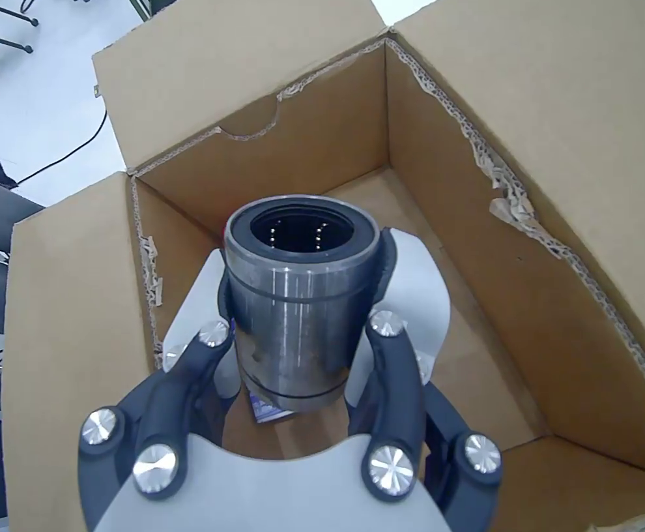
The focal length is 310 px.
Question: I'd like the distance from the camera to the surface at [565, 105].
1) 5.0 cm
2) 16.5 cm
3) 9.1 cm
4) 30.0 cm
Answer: 2)

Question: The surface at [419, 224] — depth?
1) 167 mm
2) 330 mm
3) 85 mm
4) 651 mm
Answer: 2)

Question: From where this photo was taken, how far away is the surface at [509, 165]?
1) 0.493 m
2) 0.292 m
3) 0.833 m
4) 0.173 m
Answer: 4)

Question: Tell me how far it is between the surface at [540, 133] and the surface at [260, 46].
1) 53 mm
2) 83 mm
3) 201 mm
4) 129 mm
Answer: 3)

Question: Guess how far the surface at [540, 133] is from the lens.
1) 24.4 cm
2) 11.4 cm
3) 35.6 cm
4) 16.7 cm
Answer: 4)

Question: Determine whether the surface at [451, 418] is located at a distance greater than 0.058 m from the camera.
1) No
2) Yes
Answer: 2)

